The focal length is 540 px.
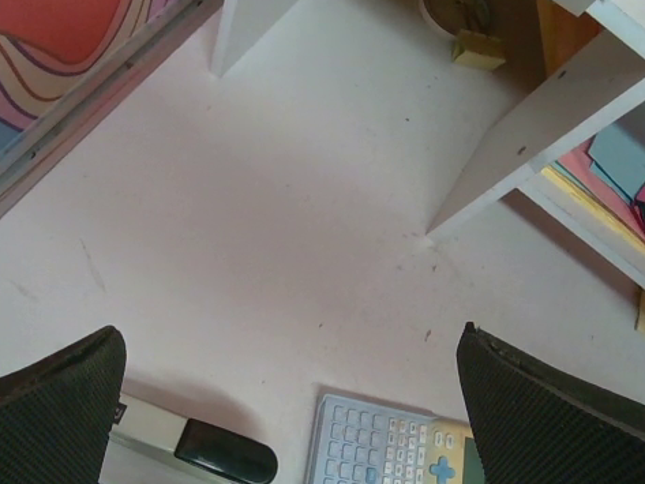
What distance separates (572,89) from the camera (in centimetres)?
40.5

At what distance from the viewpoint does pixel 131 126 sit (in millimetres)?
443

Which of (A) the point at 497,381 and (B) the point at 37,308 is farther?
(B) the point at 37,308

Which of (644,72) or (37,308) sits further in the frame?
(37,308)

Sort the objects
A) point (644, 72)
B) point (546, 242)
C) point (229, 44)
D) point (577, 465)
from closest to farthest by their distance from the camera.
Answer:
1. point (577, 465)
2. point (644, 72)
3. point (229, 44)
4. point (546, 242)

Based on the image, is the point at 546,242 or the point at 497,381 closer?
the point at 497,381

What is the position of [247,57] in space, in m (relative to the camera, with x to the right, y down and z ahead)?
(-0.071, -0.171, 0.507)

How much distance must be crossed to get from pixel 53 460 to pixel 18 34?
1.252ft

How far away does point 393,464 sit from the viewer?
0.394 meters

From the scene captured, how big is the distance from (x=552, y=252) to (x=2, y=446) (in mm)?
540

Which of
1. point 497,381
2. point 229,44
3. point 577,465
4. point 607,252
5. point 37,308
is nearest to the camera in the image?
point 577,465

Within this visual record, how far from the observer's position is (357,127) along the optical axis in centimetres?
52.0

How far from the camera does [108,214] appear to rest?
16.11 inches

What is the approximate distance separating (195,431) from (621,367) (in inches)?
16.34

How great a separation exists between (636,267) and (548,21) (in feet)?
0.929

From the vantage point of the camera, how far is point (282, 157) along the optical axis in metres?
0.480

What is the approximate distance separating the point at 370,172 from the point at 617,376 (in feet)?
1.002

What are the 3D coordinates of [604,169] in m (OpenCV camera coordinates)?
(0.208, -0.053, 0.406)

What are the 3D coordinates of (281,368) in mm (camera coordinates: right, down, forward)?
(-32, 98, 410)

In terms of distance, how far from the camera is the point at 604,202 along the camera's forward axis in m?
0.394

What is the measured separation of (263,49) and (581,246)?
1.226 ft

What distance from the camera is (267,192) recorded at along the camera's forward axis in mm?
463

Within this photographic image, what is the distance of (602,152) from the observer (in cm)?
41.3
